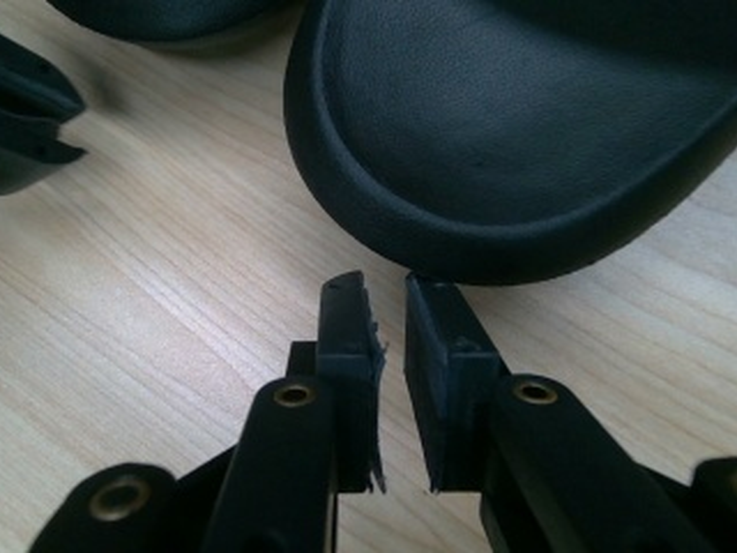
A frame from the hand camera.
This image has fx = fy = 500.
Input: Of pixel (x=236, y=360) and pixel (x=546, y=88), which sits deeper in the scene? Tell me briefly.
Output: Pixel (x=236, y=360) is the more distant one.
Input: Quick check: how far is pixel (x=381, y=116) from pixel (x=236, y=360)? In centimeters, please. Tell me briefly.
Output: Somewhere around 7.6 cm.
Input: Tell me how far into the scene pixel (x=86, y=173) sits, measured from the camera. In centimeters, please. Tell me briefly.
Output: Roughly 13.8 cm.
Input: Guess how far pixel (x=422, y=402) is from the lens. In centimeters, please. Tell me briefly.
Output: That's 8.3 cm.
